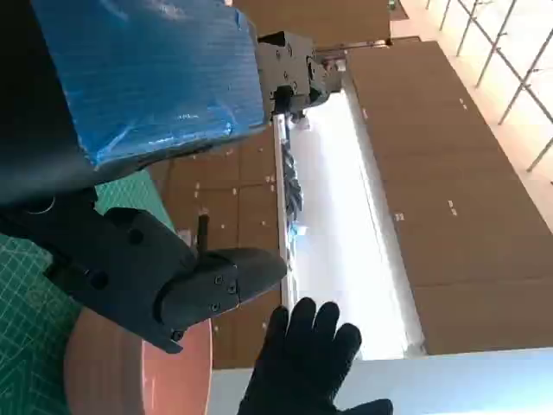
Q1. Need depth of the surface at (438, 24) from the camera.
A. 356 cm B. 176 cm C. 721 cm D. 87 cm
A1. A

Q2. If you measured straight from the surface at (438, 24) to the surface at (176, 201) with a ruler, what would you get?
A. 332 cm B. 40 cm C. 164 cm D. 81 cm
A2. A

Q3. How far back from the lens is the surface at (215, 327)?
A. 377 cm B. 176 cm
A3. B

Q4. What distance is the surface at (176, 201) from the camera at?
A. 227 cm B. 447 cm
A4. A

Q5. What's the depth to the surface at (487, 220)?
A. 204 cm B. 1222 cm C. 673 cm D. 371 cm
A5. A

Q6. Can you tell how far the surface at (220, 160) is from the camera?
A. 770 cm B. 1359 cm C. 247 cm D. 436 cm
A6. C

Q7. Is the gap between the camera and the surface at (492, 75) smaller than 200 cm?
A. No B. Yes
A7. A

